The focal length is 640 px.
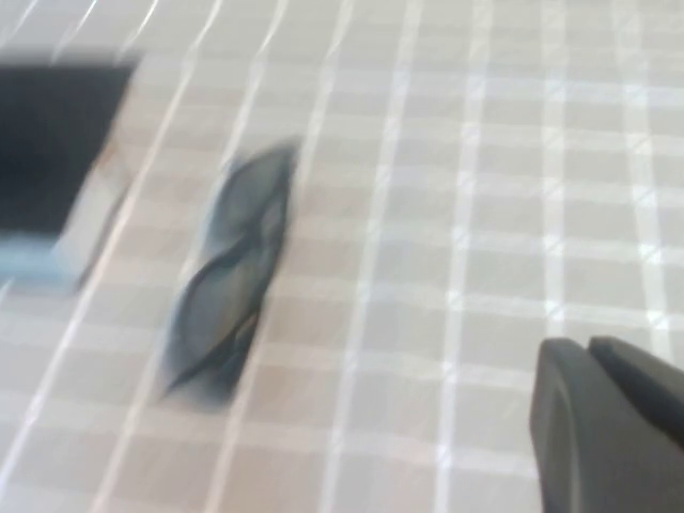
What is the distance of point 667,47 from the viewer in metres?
0.459

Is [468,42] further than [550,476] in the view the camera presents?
Yes

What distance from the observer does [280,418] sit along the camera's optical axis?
30.0cm

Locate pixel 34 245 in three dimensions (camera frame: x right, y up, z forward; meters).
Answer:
(-0.152, 0.009, 0.331)

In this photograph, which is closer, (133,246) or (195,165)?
(133,246)

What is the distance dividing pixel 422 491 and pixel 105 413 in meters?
0.151

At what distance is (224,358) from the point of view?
0.319 metres

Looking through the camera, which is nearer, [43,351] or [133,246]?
[43,351]

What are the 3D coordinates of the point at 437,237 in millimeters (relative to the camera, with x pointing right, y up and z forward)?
(59, 15, 364)

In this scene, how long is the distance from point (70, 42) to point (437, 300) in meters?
0.354

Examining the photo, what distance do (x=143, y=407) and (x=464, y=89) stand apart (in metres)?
0.293

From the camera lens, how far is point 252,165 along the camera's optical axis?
39.8 cm

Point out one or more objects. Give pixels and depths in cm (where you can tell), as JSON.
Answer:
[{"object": "case", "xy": [53, 139], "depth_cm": 37.2}, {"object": "blurred glasses", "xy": [230, 274]}]

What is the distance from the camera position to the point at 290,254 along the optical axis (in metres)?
0.361

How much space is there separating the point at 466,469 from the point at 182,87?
32.1 cm

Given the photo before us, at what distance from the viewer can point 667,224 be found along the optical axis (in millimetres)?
364

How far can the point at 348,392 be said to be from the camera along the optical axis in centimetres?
30.6

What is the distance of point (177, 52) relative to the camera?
481mm
